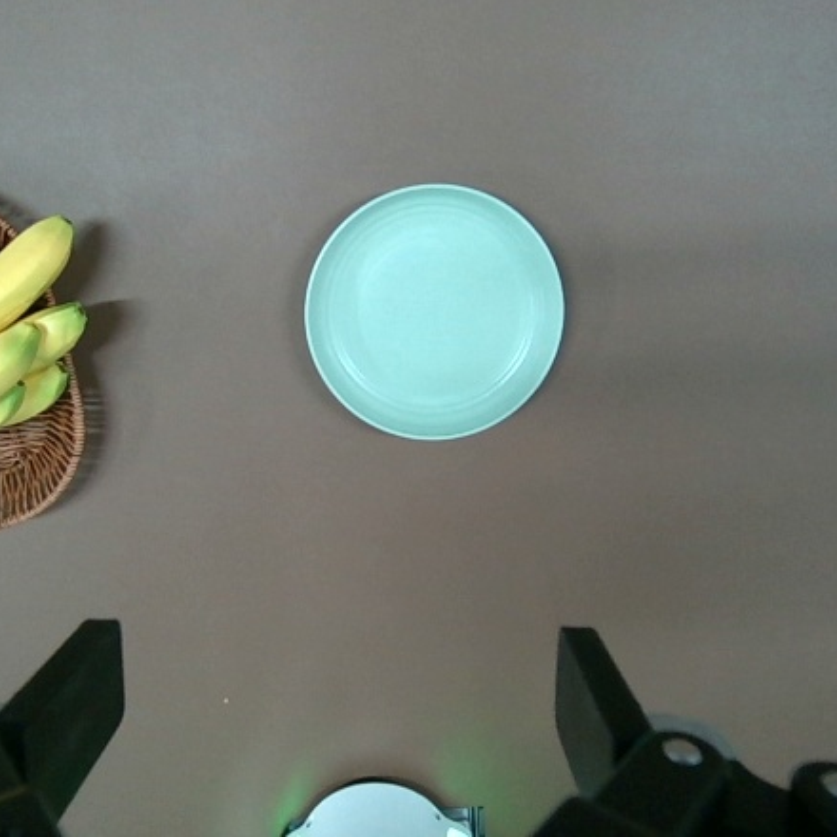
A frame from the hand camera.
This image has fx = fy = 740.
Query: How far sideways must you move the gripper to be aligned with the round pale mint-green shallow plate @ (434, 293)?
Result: Right 4.6 cm
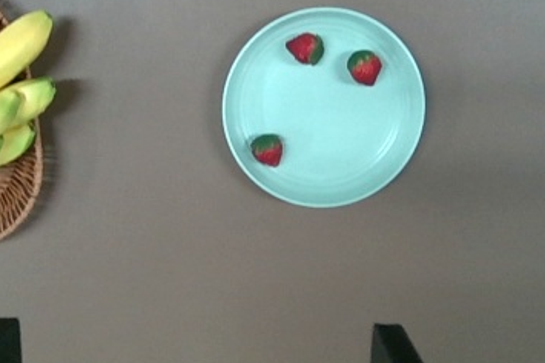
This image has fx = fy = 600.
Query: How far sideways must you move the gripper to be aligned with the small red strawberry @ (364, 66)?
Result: Right 13.4 cm
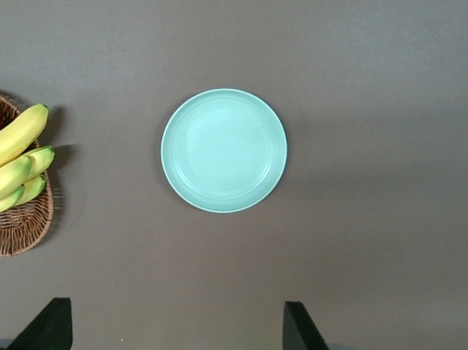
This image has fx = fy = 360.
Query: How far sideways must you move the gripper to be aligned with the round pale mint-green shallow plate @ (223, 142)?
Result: Right 4.6 cm
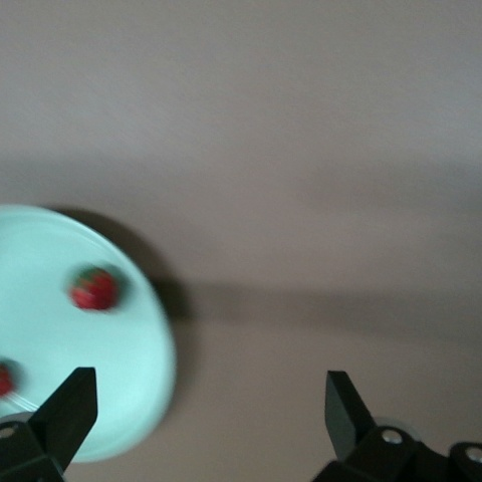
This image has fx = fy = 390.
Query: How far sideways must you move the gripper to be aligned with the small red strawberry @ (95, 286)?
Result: Left 8.4 cm
